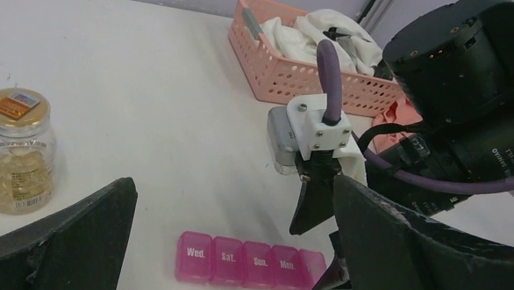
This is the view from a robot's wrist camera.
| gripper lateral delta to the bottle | 5.9 inches left |
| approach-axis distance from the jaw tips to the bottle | 2.6 inches |
